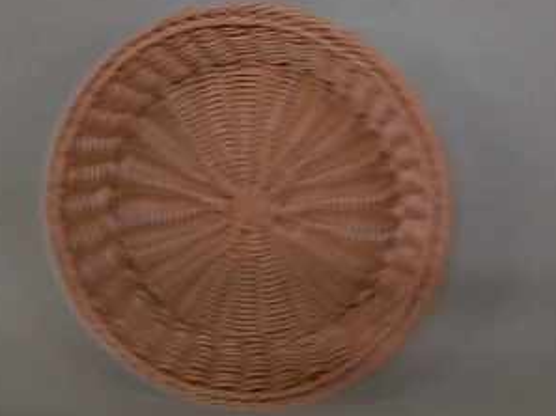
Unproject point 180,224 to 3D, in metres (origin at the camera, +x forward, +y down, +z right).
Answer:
(0.576, 0.014, -0.075)

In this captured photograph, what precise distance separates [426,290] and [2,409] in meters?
0.373

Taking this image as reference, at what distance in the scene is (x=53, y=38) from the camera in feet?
1.917

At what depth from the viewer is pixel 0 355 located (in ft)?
2.037

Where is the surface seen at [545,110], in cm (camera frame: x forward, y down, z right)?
(54.1, -7.5, 20.6)

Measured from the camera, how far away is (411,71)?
551mm

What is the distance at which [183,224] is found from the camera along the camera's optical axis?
576 millimetres

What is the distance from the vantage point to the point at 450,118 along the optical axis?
1.808 feet

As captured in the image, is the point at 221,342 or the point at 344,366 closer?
the point at 344,366

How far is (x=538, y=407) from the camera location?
56.8 centimetres

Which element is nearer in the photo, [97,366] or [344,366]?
[344,366]

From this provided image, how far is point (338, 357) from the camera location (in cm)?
54.3

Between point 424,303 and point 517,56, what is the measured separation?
0.201 metres

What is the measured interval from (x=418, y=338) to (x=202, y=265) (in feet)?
0.599

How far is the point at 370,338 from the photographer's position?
1.748 ft

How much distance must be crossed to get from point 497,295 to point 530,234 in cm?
5.6

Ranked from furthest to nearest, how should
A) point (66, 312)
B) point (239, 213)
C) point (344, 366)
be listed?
point (66, 312)
point (239, 213)
point (344, 366)

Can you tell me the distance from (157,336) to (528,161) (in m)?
0.319

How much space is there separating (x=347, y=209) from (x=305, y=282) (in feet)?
0.219

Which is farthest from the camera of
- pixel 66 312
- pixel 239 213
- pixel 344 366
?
pixel 66 312

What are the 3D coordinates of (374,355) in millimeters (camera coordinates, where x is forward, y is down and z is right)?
(525, 109, 71)

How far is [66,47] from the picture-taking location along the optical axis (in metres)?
0.584

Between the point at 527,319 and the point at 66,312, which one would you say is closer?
the point at 527,319
